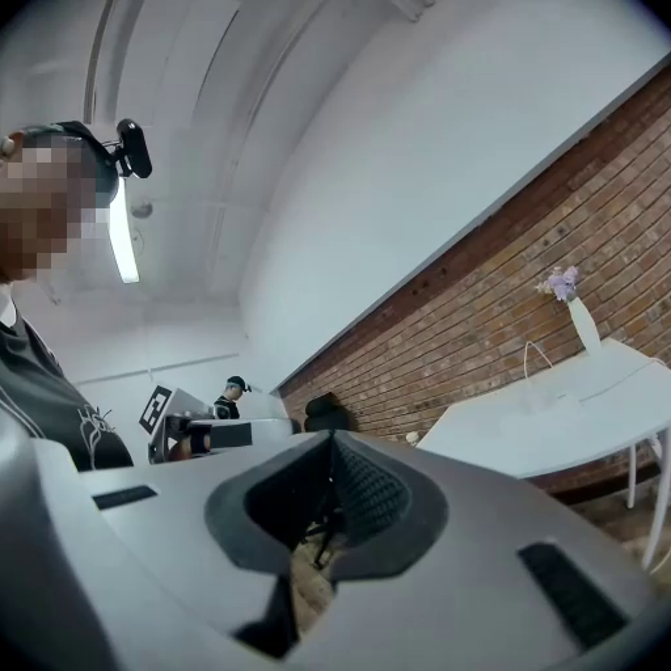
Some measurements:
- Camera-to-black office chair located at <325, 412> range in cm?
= 166
